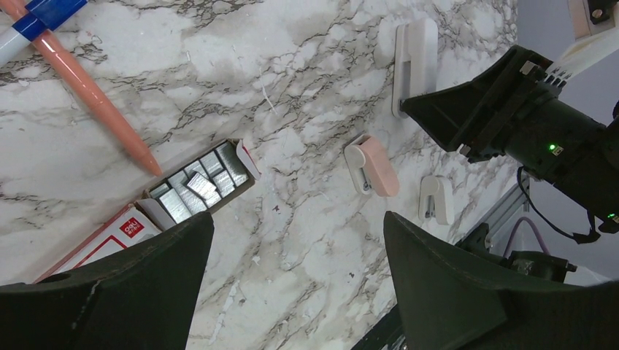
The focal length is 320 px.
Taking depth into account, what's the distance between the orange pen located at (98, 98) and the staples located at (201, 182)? 0.078 meters.
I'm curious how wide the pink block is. 0.042 meters.
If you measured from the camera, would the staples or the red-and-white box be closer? The red-and-white box.
